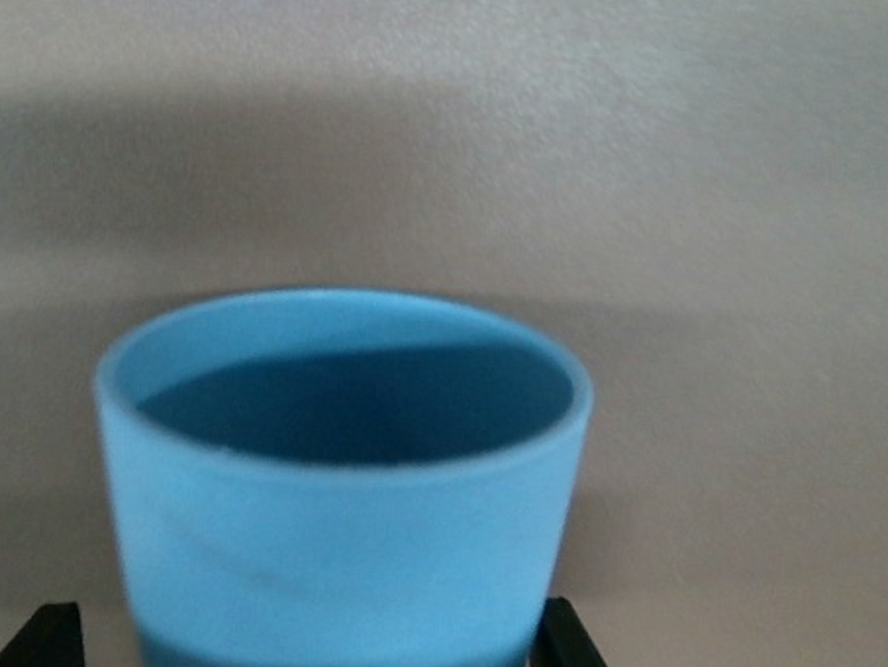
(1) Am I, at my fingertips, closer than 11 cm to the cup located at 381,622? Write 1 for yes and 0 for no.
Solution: 1
